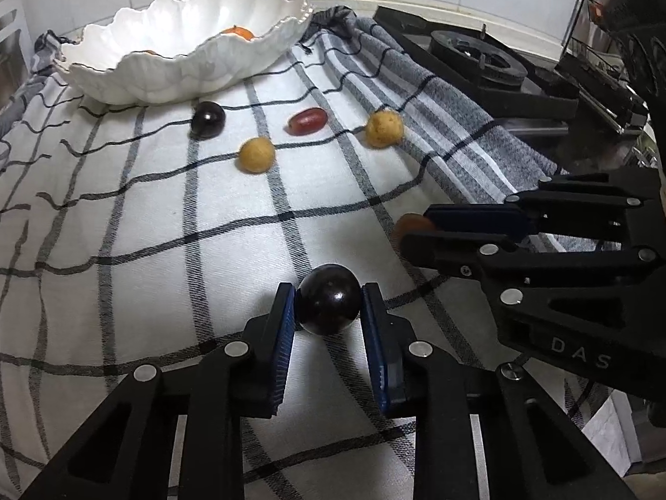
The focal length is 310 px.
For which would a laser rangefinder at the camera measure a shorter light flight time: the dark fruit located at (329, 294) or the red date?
the dark fruit
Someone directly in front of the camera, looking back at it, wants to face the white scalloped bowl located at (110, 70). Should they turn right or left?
right
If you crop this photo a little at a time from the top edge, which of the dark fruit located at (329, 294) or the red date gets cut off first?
the red date
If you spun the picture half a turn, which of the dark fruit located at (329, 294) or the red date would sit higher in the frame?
the dark fruit
